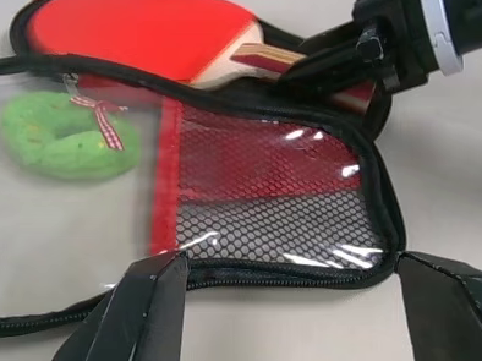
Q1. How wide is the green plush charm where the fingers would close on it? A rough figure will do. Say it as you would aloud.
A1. Three inches

